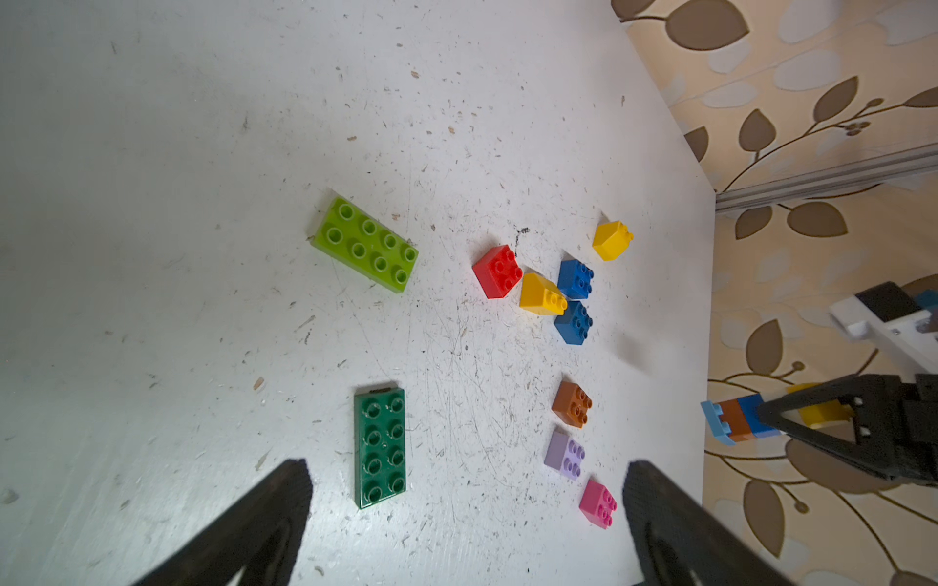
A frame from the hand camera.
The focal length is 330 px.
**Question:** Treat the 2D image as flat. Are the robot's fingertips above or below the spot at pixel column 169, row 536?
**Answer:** Above.

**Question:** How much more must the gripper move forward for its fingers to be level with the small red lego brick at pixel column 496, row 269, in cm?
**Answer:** 18.2 cm.

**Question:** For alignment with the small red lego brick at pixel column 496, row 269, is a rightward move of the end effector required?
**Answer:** Yes.

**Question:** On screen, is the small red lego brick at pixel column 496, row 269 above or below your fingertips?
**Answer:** Above.

